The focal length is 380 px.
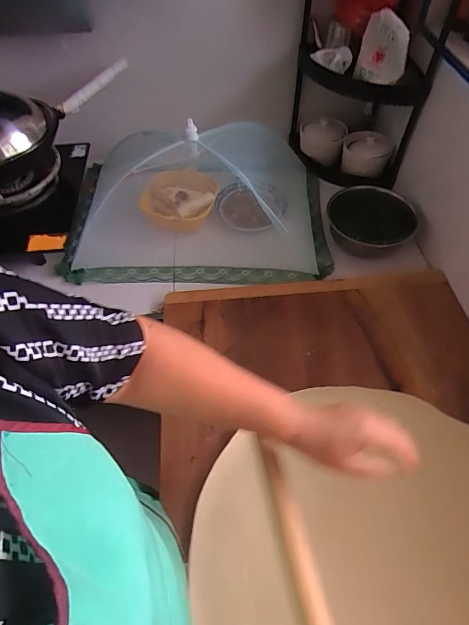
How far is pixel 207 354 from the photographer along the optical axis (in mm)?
386

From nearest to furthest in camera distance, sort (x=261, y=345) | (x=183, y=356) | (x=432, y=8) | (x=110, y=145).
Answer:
(x=183, y=356)
(x=261, y=345)
(x=432, y=8)
(x=110, y=145)

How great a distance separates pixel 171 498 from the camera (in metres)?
0.566

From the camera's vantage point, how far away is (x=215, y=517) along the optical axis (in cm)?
52.2

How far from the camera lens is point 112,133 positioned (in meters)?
1.075

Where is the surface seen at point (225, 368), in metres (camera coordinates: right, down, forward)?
(-0.009, 0.057, 0.389)

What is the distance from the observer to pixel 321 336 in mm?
725

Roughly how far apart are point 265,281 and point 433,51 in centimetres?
56.1

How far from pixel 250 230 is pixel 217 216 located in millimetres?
90

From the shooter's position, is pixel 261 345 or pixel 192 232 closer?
pixel 261 345

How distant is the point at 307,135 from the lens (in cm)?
104.9

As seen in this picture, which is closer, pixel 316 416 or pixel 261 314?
pixel 316 416

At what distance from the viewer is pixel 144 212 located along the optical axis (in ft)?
2.974

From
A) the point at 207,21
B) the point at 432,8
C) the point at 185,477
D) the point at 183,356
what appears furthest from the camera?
the point at 432,8

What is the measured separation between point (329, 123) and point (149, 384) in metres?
0.938

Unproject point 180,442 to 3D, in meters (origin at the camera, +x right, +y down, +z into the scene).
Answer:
(-0.088, 0.209, 0.618)

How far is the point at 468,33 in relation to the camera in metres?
0.779

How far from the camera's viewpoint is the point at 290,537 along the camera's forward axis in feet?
1.365

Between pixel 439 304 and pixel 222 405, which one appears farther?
pixel 439 304

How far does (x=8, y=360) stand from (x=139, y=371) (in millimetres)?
153

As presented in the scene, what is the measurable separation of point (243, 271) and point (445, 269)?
1.456ft

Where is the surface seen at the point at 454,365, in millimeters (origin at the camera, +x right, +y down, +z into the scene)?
(386, 94, 675)

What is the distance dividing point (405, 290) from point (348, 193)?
283 mm
